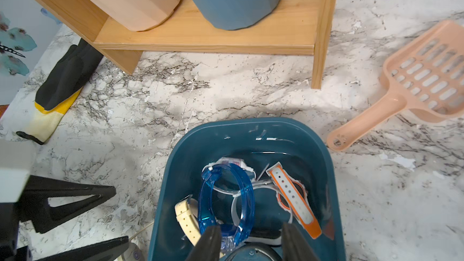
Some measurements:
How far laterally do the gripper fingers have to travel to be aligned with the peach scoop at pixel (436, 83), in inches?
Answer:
8.8 in to the right
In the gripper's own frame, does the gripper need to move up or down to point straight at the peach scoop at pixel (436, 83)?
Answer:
up
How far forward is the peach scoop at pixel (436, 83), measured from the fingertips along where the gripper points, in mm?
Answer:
~152 mm
